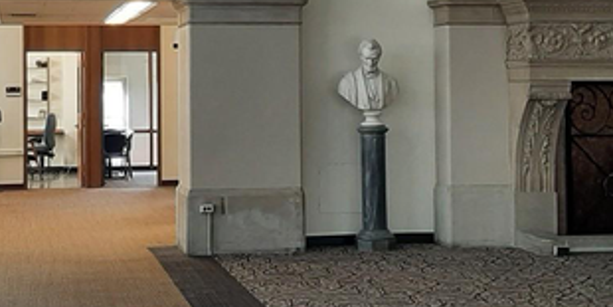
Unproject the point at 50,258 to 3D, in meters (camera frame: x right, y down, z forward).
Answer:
(-2.17, 0.89, 9.52)

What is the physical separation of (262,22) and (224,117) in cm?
87

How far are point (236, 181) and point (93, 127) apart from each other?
26.9ft

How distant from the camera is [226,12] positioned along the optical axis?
9493 mm

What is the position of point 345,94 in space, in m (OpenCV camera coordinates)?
(0.33, -0.51, 9.75)

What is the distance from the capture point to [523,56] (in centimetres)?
972

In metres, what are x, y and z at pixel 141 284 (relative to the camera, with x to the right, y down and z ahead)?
(-1.20, 0.95, 8.20)

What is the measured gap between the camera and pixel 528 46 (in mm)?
9621

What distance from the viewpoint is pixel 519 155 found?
10.0 meters

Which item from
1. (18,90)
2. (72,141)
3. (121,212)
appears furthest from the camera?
(72,141)

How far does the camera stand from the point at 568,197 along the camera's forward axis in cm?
1033

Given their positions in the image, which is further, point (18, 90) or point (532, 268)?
point (18, 90)

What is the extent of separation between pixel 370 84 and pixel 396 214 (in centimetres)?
128

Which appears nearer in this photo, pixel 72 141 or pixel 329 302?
pixel 329 302

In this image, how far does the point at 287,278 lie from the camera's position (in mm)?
8446

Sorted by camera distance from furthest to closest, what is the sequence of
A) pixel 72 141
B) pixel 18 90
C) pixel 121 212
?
1. pixel 72 141
2. pixel 18 90
3. pixel 121 212

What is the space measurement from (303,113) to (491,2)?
6.22 ft

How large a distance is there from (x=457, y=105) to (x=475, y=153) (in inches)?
18.0

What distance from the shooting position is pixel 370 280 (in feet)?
27.3

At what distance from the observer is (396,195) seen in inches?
401

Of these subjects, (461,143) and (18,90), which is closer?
(461,143)

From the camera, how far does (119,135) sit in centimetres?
1964

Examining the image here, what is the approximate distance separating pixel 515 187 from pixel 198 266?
2.96m
